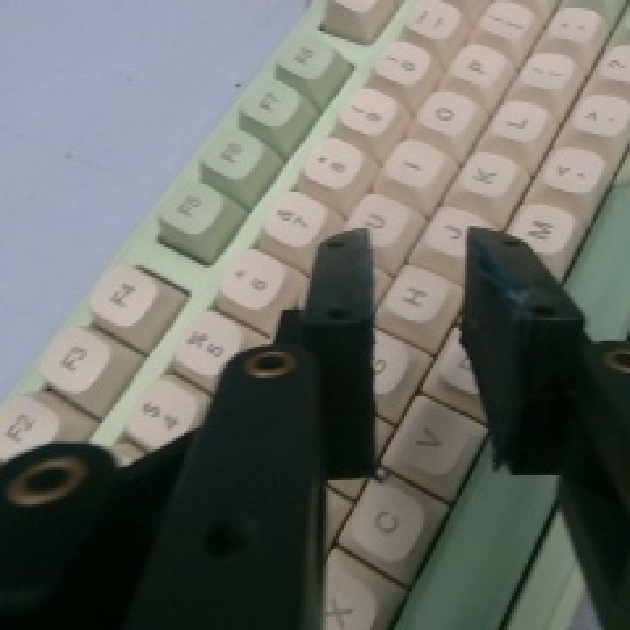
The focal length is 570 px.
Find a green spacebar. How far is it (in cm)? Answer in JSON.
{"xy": [463, 591], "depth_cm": 10.9}
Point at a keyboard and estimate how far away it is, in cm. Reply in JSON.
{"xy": [557, 122], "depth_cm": 15.3}
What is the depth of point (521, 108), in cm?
15.2
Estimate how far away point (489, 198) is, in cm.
14.3
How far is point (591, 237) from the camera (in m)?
0.137
